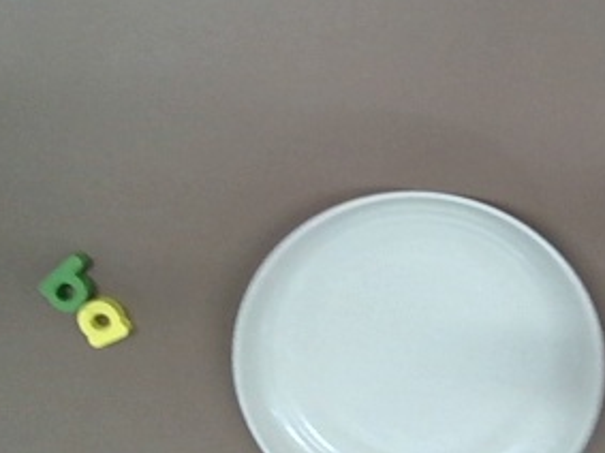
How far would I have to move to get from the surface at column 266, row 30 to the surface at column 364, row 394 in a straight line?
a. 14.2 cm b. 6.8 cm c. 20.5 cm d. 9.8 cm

c

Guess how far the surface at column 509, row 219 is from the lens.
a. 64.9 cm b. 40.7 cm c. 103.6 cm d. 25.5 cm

b

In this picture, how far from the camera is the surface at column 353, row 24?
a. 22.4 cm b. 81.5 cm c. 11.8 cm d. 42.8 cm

d

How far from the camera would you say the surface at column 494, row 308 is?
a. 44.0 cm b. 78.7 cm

a

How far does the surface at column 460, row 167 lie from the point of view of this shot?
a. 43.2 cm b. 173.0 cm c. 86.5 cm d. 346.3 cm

a

